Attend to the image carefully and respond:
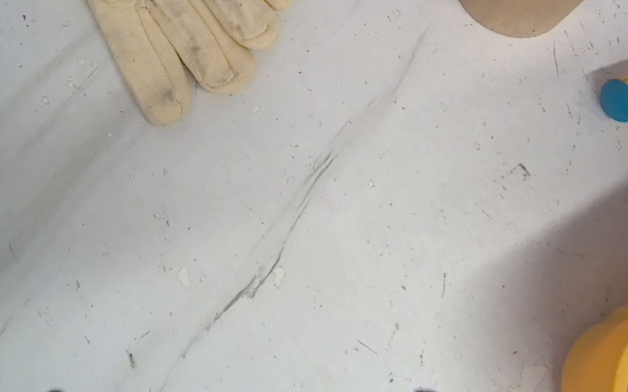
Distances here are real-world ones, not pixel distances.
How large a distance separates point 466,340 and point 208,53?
0.724ft

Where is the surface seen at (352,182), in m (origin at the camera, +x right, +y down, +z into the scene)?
(0.021, -0.009, 0.307)

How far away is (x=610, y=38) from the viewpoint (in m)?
0.338

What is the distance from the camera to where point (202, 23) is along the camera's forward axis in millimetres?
308

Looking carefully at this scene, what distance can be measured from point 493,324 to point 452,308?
0.023 metres

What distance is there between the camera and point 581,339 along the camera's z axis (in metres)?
0.301

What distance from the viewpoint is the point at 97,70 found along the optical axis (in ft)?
0.998

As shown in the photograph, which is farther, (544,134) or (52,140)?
(544,134)

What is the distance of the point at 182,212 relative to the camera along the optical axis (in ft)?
0.966

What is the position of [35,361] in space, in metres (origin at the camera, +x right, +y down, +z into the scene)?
(-0.161, 0.089, 0.273)

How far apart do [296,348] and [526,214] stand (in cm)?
15.5

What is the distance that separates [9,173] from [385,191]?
23.7 centimetres

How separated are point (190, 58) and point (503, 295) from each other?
229 mm

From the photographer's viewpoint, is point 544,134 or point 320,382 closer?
point 320,382

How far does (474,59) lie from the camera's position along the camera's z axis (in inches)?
12.91

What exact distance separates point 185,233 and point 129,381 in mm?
83

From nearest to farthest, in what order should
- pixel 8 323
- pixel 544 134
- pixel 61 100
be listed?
pixel 8 323, pixel 61 100, pixel 544 134

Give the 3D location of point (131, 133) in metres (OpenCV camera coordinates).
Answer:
(-0.118, -0.038, 0.299)

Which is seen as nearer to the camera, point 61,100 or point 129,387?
point 129,387

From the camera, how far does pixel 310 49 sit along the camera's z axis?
1.048ft

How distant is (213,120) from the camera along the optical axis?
30.6 cm

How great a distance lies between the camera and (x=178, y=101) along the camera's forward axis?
29.8cm

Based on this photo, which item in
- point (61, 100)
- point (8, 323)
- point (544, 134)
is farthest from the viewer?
point (544, 134)
